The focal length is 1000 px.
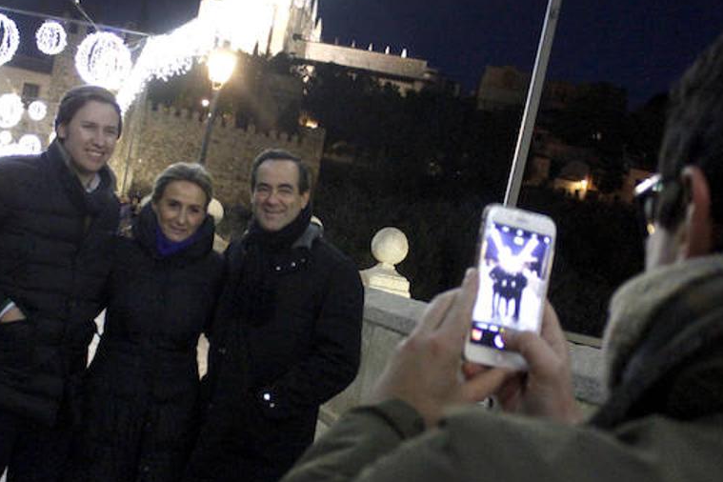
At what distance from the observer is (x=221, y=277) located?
3.87m

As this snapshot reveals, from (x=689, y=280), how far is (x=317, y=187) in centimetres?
6182

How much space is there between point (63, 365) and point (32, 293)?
28 cm

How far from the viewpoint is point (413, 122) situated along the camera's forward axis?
70381 millimetres

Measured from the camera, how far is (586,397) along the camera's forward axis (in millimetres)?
4799

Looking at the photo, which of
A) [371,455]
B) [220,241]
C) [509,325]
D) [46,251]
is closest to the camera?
[371,455]

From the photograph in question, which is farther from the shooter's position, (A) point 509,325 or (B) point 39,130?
(B) point 39,130

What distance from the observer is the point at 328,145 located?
75424 mm

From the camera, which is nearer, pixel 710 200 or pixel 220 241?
pixel 710 200

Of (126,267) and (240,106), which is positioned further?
(240,106)

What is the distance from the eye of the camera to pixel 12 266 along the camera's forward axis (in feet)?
11.8

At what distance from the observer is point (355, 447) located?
3.35ft

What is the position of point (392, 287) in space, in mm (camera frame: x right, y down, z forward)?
(306, 449, 9653)

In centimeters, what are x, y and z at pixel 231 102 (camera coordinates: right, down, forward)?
(-989, -1058, 7659)

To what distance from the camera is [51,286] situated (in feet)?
11.9

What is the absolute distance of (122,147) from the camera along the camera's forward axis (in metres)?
61.9

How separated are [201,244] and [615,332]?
2935 millimetres

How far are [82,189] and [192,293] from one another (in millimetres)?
563

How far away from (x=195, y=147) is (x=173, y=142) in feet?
5.91

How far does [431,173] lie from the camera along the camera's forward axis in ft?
226

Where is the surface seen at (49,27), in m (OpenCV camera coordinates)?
(-6.48, -4.43, 20.88)

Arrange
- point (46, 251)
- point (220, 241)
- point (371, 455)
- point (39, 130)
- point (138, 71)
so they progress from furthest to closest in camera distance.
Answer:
point (39, 130) > point (138, 71) > point (220, 241) > point (46, 251) > point (371, 455)
